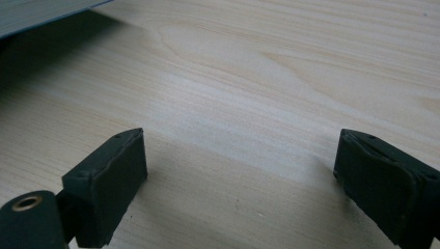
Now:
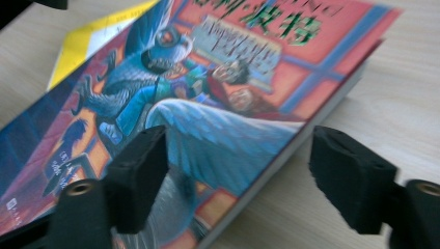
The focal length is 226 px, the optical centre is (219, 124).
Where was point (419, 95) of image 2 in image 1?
[205, 20]
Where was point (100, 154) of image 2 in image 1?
out of view
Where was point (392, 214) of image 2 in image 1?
on the gripper
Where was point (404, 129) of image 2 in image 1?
[182, 52]
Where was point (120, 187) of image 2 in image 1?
on the gripper
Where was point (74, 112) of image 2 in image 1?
out of view
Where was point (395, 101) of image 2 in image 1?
[181, 26]
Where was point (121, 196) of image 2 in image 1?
on the gripper
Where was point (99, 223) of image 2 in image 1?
on the gripper
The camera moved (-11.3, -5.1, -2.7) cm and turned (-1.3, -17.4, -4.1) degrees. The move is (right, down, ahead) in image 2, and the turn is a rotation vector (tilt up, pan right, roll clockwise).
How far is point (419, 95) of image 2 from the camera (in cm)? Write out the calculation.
Match in image 1: (205, 20)
Lens distortion: small
Corrected for the turn = (205, 20) rotated by (1.3, 17.4, 4.1) degrees = (283, 12)
Disparity in x = 283 − 419 = -136 px
Pixels from centre = 283 − 219 = 64 px
Depth = (focal length × move right − pixels from centre × move ahead) / disparity = (226 × (-11.3) − 64 × (-2.7)) / (-136) = (-2553.8 − (-172.8)) / (-136) = -2381 / (-136) = 17.5 cm
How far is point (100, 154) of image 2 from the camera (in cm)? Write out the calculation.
Match in image 1: out of view, so can't triangulate
Depth ≈ 14.2 cm
